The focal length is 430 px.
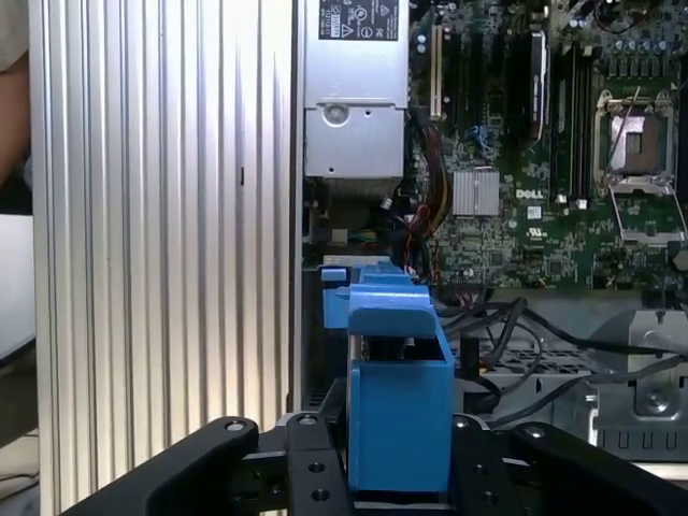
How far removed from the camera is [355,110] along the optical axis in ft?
0.878

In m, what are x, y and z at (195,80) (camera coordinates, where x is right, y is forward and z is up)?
(-0.150, 0.430, 0.187)

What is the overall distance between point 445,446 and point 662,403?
0.340m

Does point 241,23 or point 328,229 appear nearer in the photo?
point 328,229

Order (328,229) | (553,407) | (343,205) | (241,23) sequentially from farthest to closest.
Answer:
1. (241,23)
2. (343,205)
3. (553,407)
4. (328,229)

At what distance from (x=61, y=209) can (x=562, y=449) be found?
1.588ft

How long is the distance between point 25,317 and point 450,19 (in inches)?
22.73

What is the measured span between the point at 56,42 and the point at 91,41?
3.7 cm

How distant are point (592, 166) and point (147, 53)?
0.457 m

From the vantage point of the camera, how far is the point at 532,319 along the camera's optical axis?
1.405 ft

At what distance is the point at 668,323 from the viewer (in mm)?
335

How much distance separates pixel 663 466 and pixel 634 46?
0.375m

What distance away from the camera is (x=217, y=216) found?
43.2 centimetres

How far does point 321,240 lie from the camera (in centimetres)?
29.8

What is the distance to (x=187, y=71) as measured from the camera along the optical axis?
429 mm

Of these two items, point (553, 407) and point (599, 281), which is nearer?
point (553, 407)

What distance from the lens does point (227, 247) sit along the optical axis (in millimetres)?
433

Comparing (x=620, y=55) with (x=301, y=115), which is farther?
(x=620, y=55)

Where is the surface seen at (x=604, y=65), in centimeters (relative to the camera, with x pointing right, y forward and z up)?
(25.1, 40.5, 19.1)

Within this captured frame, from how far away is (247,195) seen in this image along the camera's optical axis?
43.3 centimetres

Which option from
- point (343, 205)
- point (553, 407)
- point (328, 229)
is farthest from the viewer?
point (343, 205)

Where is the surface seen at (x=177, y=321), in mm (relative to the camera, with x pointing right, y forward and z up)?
(-169, 433, -59)

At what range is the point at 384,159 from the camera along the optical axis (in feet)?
0.883
